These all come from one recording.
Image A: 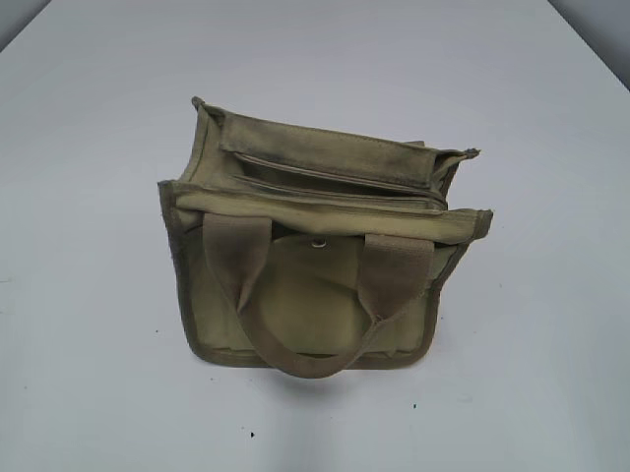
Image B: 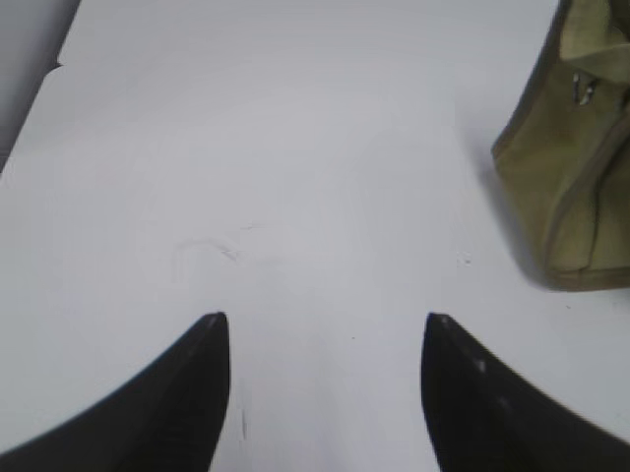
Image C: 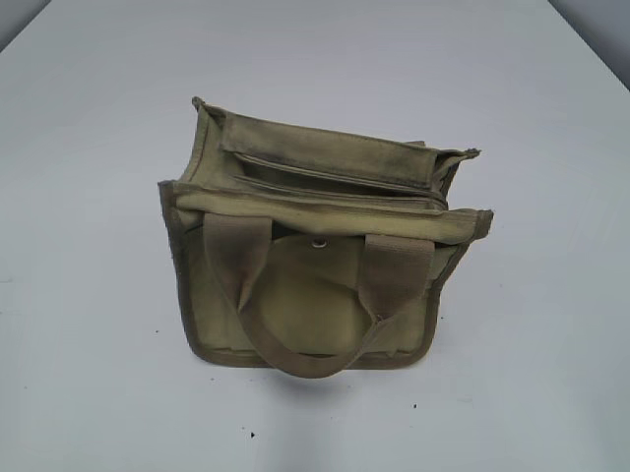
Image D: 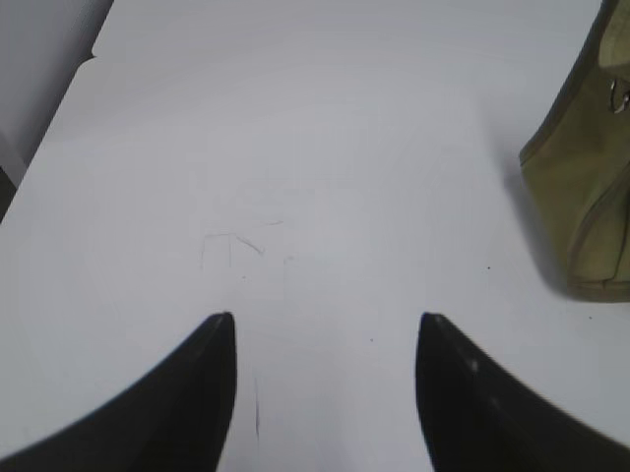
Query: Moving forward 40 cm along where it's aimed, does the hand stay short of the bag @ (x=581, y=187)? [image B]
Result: No.
